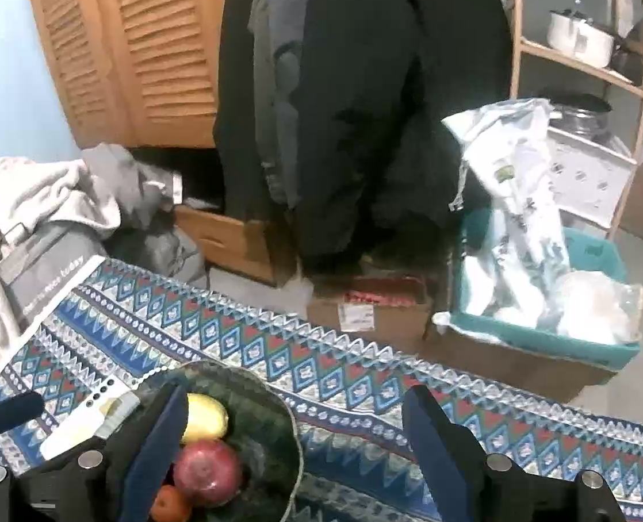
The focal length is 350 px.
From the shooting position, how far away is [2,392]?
1.189 ft

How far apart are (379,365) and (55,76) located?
1.243m

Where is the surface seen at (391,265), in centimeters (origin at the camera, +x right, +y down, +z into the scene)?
(17.2, 1.0, 86.6)

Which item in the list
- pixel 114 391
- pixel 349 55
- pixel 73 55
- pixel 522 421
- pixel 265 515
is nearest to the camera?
pixel 265 515

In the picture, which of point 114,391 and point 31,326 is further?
point 31,326

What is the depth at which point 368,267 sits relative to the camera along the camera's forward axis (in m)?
0.885

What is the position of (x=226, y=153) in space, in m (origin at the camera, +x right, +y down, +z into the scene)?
(-0.179, -0.211, 0.650)

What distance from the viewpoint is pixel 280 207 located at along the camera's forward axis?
0.692m

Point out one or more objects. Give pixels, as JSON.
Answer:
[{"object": "teal bin", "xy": [539, 324]}]

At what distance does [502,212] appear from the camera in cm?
47.8

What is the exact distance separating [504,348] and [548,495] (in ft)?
1.566

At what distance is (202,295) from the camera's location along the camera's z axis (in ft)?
1.613

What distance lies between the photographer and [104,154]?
2.505 feet

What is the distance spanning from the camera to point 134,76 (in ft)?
2.303

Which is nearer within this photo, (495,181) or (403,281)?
(495,181)

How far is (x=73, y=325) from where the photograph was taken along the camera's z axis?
0.462 meters

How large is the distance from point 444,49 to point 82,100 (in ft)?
3.275

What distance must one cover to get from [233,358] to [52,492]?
0.387 m
